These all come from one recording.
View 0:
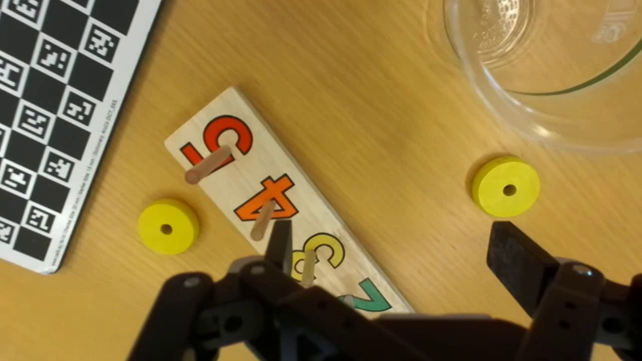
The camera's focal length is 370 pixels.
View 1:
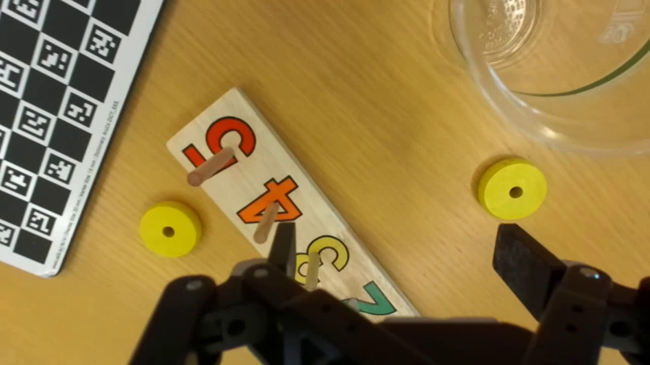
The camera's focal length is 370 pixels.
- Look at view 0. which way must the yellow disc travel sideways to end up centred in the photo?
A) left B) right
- B)
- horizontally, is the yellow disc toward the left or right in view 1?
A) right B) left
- B)
